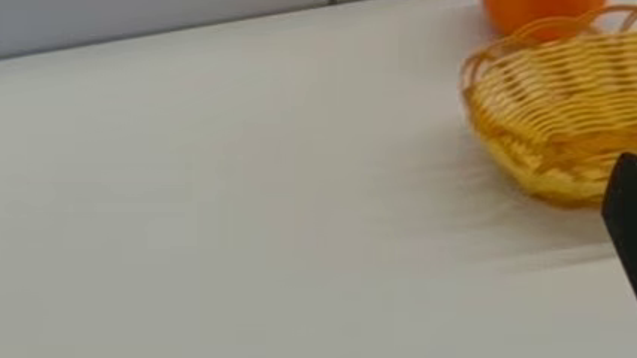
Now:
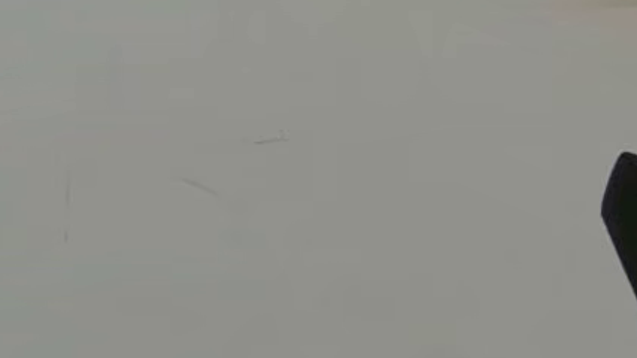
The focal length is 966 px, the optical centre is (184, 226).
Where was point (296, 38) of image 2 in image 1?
[249, 345]
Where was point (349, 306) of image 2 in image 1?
out of view
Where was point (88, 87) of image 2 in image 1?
out of view
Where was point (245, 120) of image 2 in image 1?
out of view
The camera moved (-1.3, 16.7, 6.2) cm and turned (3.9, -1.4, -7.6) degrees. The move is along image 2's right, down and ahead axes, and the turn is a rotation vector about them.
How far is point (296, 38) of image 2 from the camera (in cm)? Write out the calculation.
Match in image 1: (249, 345)
Lens distortion: small
Corrected for the turn = (249, 345) rotated by (-3.9, 1.4, 7.6) degrees = (253, 422)
Shift in y = 422 − 38 = 384 px
Pixels from centre = 422 − 226 = 196 px
Depth = (focal length × move down − pixels from centre × move ahead) ÷ shift = (966 × 16.7 − 196 × 6.2) ÷ 384 = (16132.2 − 1215.2) ÷ 384 = 14917 ÷ 384 = 38.8 cm
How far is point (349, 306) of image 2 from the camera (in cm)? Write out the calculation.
Match in image 1: out of view, so can't triangulate
Depth by eye ≈ 27.4 cm
